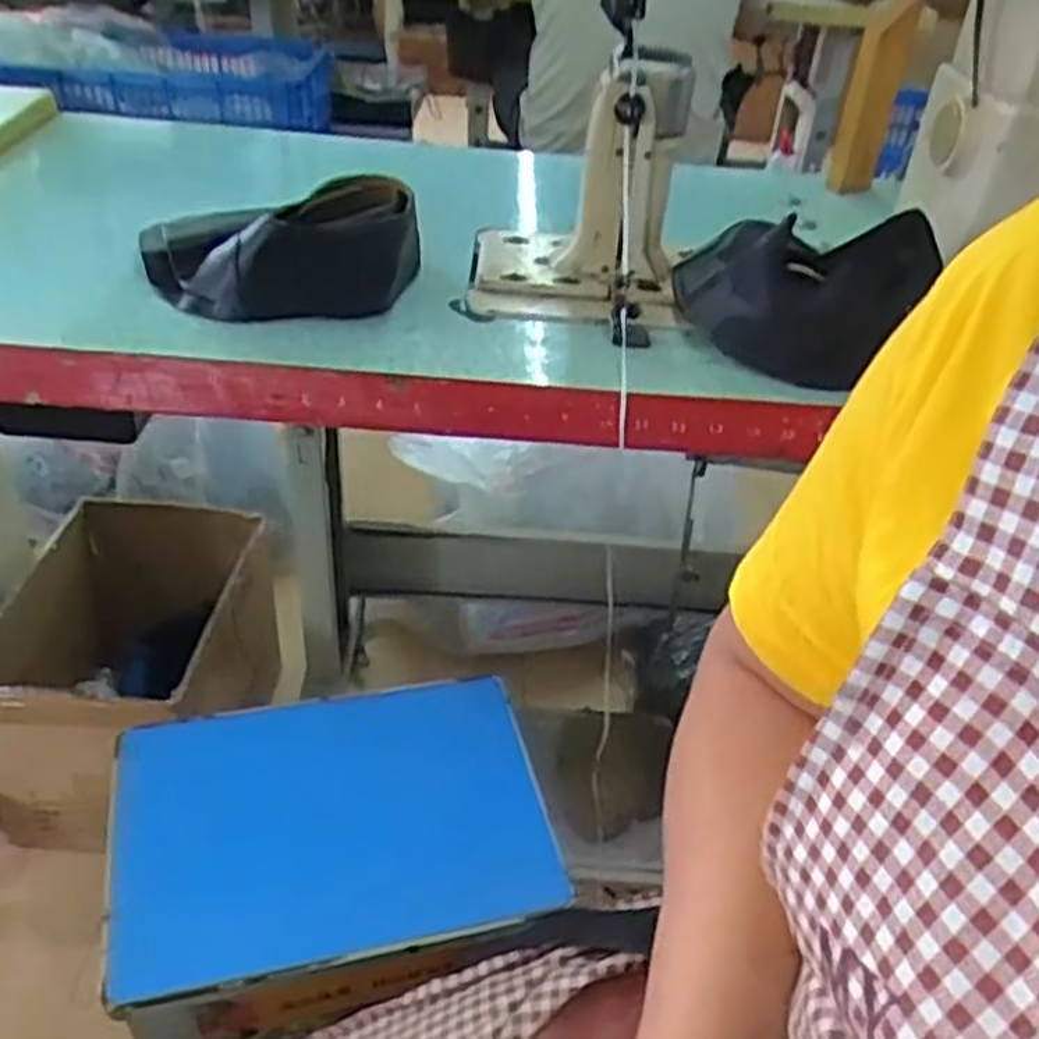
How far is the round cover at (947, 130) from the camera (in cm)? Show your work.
Edge pixels: (959, 97), (935, 167)
Physical span: about 5.6 cm
Span in pixels = sqrt((959 - 935)^2 + (167 - 97)^2) = 74 px
Focal length: about 960 px
Depth = focal length * physical span / span in pixels = 960 * 5.6 / 74 = 72.6 cm
